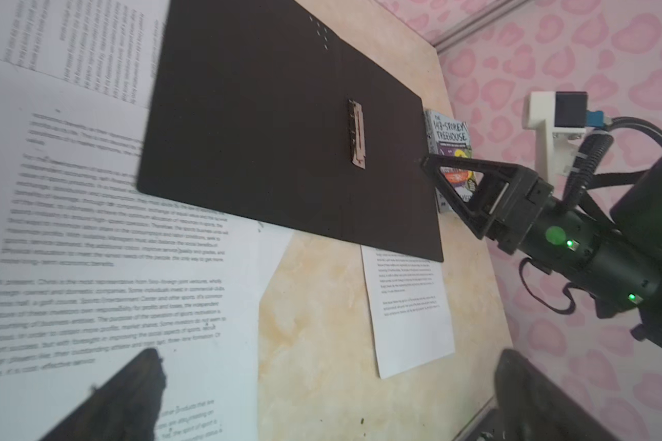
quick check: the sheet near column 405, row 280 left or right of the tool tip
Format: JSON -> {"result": "right"}
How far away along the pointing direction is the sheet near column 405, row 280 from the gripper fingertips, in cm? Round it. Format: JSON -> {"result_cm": 31}
